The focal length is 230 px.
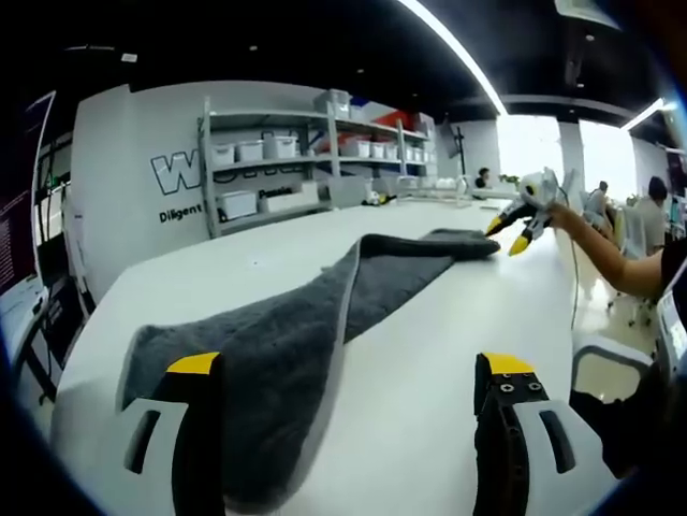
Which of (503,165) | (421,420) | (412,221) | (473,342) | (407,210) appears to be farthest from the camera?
(503,165)

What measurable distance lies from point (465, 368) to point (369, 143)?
3.415 m

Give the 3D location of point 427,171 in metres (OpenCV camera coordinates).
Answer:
(1.773, -1.915, 4.638)

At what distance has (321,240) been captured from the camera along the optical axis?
665 millimetres

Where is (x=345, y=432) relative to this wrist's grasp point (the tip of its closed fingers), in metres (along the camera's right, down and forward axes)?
(0.000, 0.074, 0.002)

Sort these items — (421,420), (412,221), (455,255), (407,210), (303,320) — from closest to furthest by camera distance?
1. (421,420)
2. (303,320)
3. (455,255)
4. (412,221)
5. (407,210)

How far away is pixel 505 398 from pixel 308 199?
282.0cm

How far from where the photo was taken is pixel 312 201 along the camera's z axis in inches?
109.03

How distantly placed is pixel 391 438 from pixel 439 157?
6.064 metres

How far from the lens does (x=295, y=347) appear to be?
200 millimetres

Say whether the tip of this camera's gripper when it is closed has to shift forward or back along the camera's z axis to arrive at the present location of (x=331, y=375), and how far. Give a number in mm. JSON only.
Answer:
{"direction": "forward", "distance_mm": 54}

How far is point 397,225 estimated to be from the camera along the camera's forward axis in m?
0.771

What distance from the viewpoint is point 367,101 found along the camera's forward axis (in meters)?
3.723

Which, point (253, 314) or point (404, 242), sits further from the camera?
point (404, 242)

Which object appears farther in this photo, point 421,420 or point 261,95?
point 261,95

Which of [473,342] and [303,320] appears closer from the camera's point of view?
[473,342]

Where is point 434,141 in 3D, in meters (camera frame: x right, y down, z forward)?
(2.024, -2.731, 4.623)

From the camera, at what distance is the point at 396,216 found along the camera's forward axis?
94.3 centimetres

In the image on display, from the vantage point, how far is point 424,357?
192 millimetres

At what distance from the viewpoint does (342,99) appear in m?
2.588

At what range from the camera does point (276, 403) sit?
5.66 inches

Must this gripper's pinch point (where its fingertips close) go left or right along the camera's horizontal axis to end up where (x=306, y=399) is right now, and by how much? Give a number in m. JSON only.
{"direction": "left", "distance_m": 0.030}

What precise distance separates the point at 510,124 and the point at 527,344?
631.9cm

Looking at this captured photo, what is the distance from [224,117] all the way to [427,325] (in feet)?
8.165

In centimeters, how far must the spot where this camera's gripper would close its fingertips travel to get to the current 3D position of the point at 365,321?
12.9

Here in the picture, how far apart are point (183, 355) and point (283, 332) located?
5.07 inches

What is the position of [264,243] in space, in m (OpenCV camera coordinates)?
(-0.273, -0.044, 0.706)
